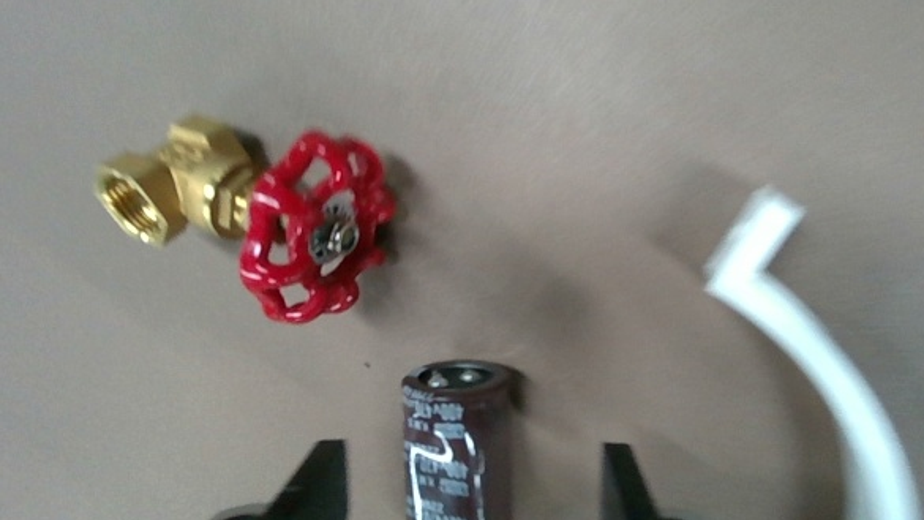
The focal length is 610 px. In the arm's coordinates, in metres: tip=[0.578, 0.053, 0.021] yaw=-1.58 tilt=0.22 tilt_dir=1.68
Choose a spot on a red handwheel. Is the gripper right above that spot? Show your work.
Red handwheel: at (313, 228)
Where the gripper would land: (472, 489)
Error right in the image ≈ -0.033 m
Error up in the image ≈ 0.072 m
Image right, in the arm's axes = (cos(yaw), sin(yaw)) = (cos(-1.58), sin(-1.58)) = (-0.009, -1.000)
Image up, in the arm's axes = (-sin(yaw), cos(yaw)) = (1.000, -0.009)
Move = error right * image right + error up * image up = -0.033 * (-0.009, -1.000) + 0.072 * (1.000, -0.009) = (0.072, 0.032) m
Goal = tip + move = (0.578, 0.053) + (0.072, 0.032) = (0.650, 0.085) m
Length of the move = sqrt(0.072^2 + 0.032^2) = 0.079 m
Lined up (within 0.02 m)? 0.079 >= 0.02, so no
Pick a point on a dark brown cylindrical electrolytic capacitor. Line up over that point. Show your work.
Dark brown cylindrical electrolytic capacitor: at (457, 486)
Where the gripper would land: (472, 489)
Error right in the image ≈ -0.003 m
Error up in the image ≈ 0.002 m
Image right, in the arm's axes = (cos(yaw), sin(yaw)) = (cos(-1.58), sin(-1.58)) = (-0.009, -1.000)
Image up, in the arm's axes = (-sin(yaw), cos(yaw)) = (1.000, -0.009)
Move = error right * image right + error up * image up = -0.003 * (-0.009, -1.000) + 0.002 * (1.000, -0.009) = (0.002, 0.003) m
Goal = tip + move = (0.578, 0.053) + (0.002, 0.003) = (0.580, 0.056) m
Length of the move = sqrt(0.002^2 + 0.003^2) = 0.004 m
Lined up already (within 0.02 m)? 0.004 < 0.02, so yes
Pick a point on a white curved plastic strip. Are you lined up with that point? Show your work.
White curved plastic strip: at (853, 418)
Where the gripper would land: (472, 489)
Error right in the image ≈ 0.093 m
Error up in the image ≈ 0.027 m
Image right, in the arm's axes = (cos(yaw), sin(yaw)) = (cos(-1.58), sin(-1.58)) = (-0.009, -1.000)
Image up, in the arm's axes = (-sin(yaw), cos(yaw)) = (1.000, -0.009)
Move = error right * image right + error up * image up = 0.093 * (-0.009, -1.000) + 0.027 * (1.000, -0.009) = (0.026, -0.093) m
Goal = tip + move = (0.578, 0.053) + (0.026, -0.093) = (0.604, -0.040) m
Length of the move = sqrt(0.026^2 + (-0.093)^2) = 0.097 m
Lined up (within 0.02 m)? 0.097 >= 0.02, so no
